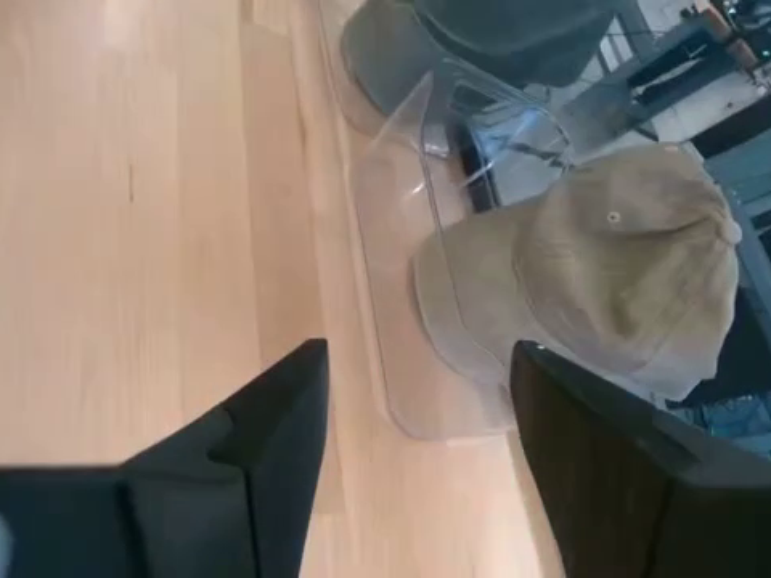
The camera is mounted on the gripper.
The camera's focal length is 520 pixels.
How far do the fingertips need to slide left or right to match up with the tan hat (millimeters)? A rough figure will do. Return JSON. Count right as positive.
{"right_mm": 137}
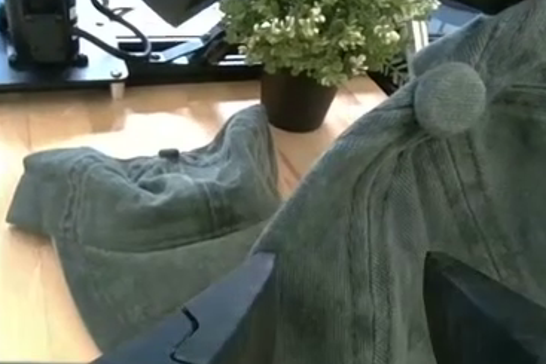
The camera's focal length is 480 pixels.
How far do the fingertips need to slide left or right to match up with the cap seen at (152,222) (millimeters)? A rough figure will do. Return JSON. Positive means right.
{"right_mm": -98}
